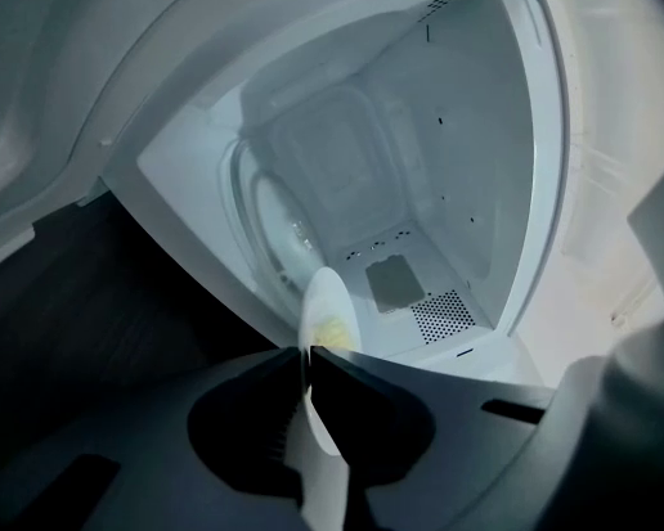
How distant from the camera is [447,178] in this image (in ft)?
0.707

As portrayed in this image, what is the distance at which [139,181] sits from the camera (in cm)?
6.5

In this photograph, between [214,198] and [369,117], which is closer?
[214,198]

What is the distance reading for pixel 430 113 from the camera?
0.169 m

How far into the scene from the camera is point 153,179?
6.9cm

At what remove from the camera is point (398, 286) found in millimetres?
292

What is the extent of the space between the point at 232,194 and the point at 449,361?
0.300 m

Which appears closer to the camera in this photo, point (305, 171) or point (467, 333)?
point (467, 333)

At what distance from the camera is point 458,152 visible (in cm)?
17.2

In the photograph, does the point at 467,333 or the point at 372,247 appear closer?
the point at 467,333

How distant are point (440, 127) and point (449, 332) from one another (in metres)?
0.230

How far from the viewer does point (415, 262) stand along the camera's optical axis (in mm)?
307

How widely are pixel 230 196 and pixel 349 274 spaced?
0.260m

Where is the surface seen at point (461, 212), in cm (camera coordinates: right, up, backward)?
(16.4, 6.4, -22.2)

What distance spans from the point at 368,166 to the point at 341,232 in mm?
133

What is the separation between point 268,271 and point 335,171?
0.241 metres

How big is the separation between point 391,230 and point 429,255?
3.87 inches

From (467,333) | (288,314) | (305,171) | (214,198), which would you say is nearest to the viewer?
(214,198)

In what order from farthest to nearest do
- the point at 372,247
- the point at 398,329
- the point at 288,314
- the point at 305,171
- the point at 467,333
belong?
the point at 372,247, the point at 305,171, the point at 398,329, the point at 467,333, the point at 288,314

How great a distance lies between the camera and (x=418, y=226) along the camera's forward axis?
1.161ft

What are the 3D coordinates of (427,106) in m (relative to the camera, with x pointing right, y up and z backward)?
(0.108, 0.168, -0.164)

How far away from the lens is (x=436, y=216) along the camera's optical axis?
0.284m

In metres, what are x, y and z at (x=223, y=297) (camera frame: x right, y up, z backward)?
(-0.072, -0.023, -0.118)
